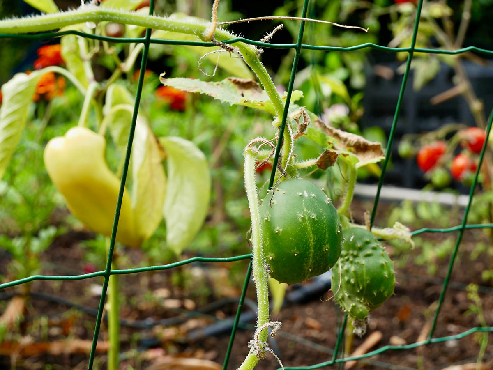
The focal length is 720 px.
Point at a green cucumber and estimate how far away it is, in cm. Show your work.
Position in the image: (362, 276)
Endpoints: (360, 335), (363, 228)
Apparent size = √((363 - 360)² + (335 - 228)²) = 107 px
Actual size ≈ 5.3 cm
Depth = focal length · actual size / apparent size = 720 · 5.3 / 107 = 35.7 cm
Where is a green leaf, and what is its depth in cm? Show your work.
Position in the image: (231, 91)
Endpoints: (159, 79), (302, 96)
Apparent size = √((302 - 159)² + (96 - 79)²) = 144 px
Actual size ≈ 7.0 cm
Depth = focal length · actual size / apparent size = 720 · 7.0 / 144 = 35.0 cm
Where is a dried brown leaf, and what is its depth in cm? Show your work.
Position in the image: (353, 143)
Endpoints: (313, 123), (382, 158)
Apparent size = √((382 - 313)² + (158 - 123)²) = 77 px
Actual size ≈ 3.9 cm
Depth = focal length · actual size / apparent size = 720 · 3.9 / 77 = 36.5 cm
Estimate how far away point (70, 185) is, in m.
0.405
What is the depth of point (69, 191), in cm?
40.8
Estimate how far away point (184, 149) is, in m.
0.458
